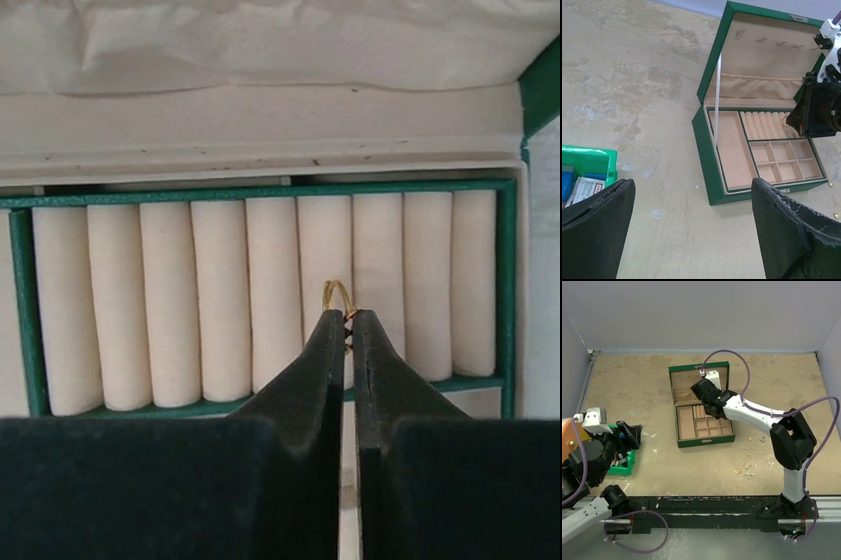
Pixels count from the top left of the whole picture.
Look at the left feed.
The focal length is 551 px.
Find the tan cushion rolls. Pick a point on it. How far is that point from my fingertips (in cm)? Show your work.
Where the fingertips would meet: at (349, 322), depth ≈ 15.0 cm
Tan cushion rolls: at (173, 302), depth ≈ 16.4 cm
Ahead = object depth - fingertip depth = 16.4 - 15.0 = 1.4 cm
Right of the fingertips ≈ -5.3 cm
Down from the fingertips ≈ -0.4 cm
Straight-line distance = sqrt(ahead^2 + right^2 + down^2) = sqrt(1.4^2 + (-5.3)^2 + (-0.4)^2) = 5.5 cm
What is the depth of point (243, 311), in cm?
16.9
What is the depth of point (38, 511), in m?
0.03
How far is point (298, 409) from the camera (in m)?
0.08
